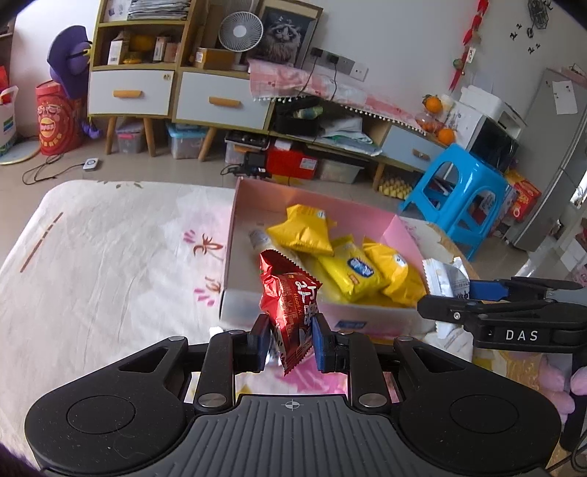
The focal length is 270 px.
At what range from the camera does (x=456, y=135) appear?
4.010 feet

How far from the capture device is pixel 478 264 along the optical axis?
121.7 cm

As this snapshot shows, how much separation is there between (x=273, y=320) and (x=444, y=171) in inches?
59.89

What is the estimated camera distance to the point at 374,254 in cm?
34.0

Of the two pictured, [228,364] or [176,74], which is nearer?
[228,364]

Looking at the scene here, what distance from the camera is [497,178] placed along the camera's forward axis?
0.912m

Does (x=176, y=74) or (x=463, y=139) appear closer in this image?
(x=176, y=74)

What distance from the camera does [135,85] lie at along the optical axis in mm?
750

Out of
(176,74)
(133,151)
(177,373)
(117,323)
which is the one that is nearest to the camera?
(177,373)

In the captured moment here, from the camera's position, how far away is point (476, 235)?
1.088 meters

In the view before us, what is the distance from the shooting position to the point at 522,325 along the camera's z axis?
11.5cm

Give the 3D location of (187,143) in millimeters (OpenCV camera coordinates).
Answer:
(-447, -467, 1027)

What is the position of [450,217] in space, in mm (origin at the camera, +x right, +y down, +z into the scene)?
(666, -154, 1022)

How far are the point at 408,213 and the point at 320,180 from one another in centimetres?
48.8

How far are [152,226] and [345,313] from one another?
0.802ft

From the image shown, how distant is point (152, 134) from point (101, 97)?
11.31 inches

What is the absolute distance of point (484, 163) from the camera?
991 mm

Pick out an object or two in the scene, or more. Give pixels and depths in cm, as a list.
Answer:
- red snack packet (288, 301): 14.4 cm
- blue plastic stool (459, 198): 98.0 cm
- floral cloth (110, 249): 25.6 cm
- silver packet (446, 280): 18.5 cm
